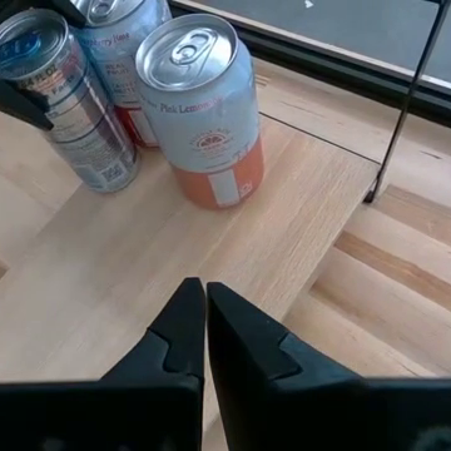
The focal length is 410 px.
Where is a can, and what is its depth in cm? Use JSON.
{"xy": [196, 74], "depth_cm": 20.0}
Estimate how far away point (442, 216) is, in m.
0.305
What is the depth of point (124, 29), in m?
0.229
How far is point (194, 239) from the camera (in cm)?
29.7
